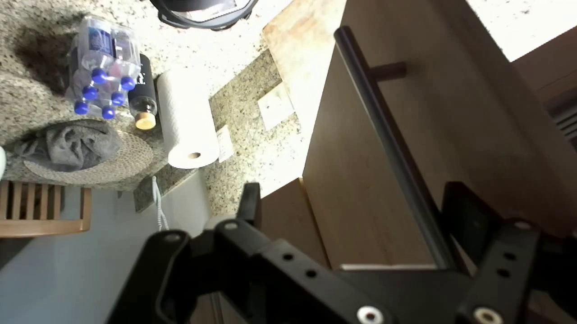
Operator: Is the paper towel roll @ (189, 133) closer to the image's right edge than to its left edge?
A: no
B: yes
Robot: A: no
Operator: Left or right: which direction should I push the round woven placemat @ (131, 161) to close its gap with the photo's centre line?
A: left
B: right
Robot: B: right
